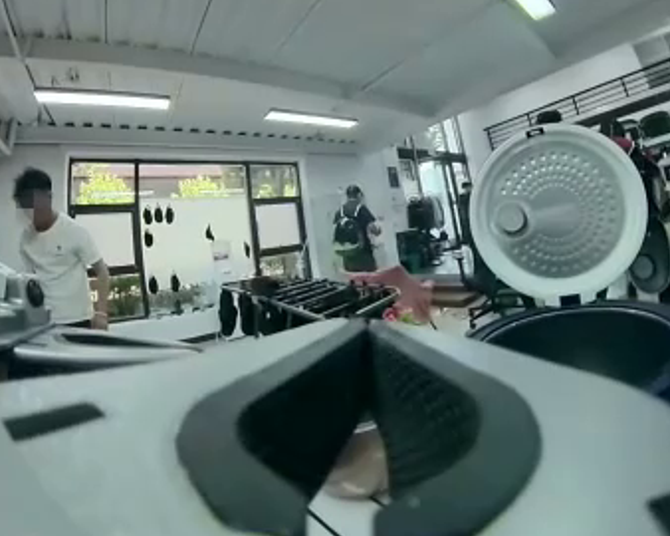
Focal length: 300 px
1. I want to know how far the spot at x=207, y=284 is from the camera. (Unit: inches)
168.8
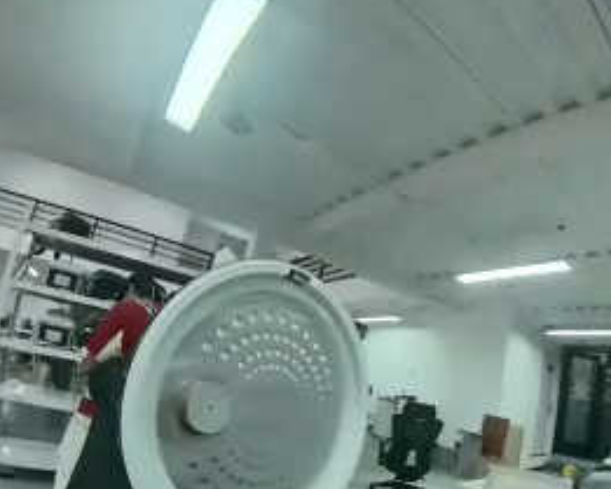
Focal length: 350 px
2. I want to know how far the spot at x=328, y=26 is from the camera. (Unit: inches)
73.0
